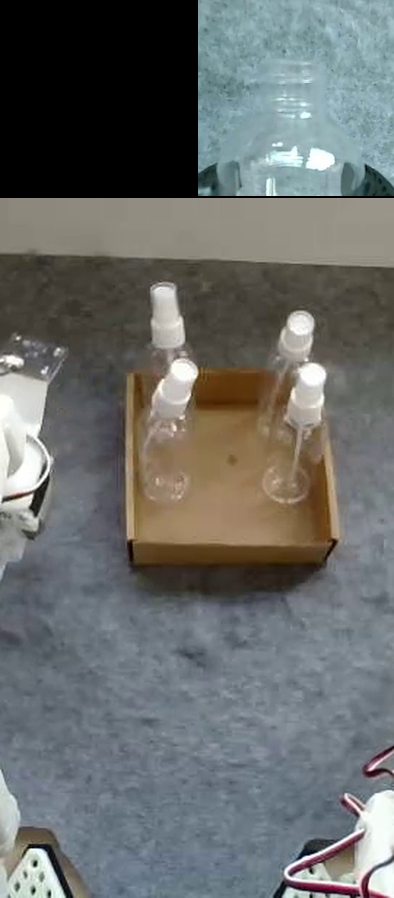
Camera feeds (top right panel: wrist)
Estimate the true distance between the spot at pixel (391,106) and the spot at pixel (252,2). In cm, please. around 7.5 centimetres
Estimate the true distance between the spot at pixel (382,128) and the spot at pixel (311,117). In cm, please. around 3.6 centimetres
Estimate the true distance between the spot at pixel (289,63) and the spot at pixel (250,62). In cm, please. around 1.6 centimetres
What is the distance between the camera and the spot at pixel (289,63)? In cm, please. around 15.3 centimetres
